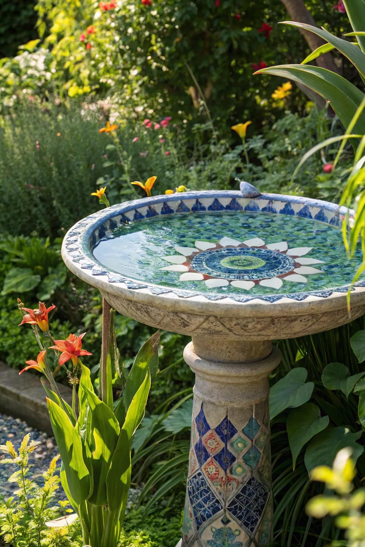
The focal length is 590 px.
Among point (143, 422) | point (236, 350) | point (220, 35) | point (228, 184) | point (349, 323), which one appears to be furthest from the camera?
point (220, 35)

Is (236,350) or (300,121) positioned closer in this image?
(236,350)

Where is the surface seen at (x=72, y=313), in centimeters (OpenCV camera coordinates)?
(-71, 26, 381)

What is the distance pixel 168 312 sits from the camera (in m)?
1.48

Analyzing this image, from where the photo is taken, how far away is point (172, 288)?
149cm

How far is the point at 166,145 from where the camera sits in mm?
4672

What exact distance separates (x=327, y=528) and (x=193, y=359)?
0.83 m

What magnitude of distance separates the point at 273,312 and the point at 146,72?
4.84m

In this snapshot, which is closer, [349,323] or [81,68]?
[349,323]

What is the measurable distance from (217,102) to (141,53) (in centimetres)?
87

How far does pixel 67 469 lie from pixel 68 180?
8.96ft

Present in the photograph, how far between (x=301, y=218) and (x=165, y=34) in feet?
13.2

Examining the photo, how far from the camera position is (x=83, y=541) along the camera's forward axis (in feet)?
6.48

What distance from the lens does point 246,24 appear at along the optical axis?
18.8ft

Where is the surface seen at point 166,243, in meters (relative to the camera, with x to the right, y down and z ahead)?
(-0.06, -0.11, 2.09)

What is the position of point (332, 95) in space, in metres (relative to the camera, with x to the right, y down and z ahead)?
(0.44, -0.53, 1.75)

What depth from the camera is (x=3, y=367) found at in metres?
3.64

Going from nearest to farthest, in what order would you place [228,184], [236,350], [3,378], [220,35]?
1. [236,350]
2. [3,378]
3. [228,184]
4. [220,35]

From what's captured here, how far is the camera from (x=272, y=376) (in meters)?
2.54

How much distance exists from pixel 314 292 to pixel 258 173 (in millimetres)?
2958

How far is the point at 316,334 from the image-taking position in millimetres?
2424

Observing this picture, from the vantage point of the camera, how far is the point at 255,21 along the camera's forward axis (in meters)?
5.74
